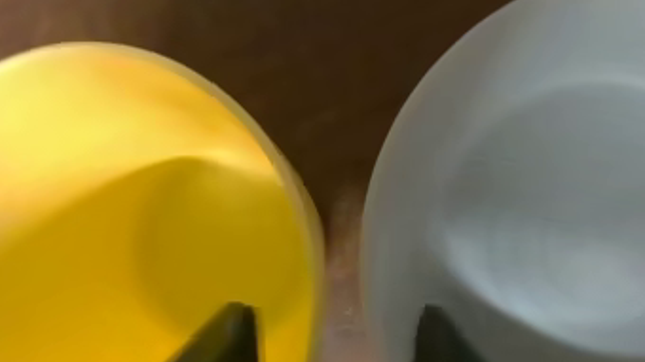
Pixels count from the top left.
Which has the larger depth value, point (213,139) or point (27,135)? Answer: point (213,139)
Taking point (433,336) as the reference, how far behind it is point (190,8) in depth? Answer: 9.7 cm
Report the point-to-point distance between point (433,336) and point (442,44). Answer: 10.6 cm
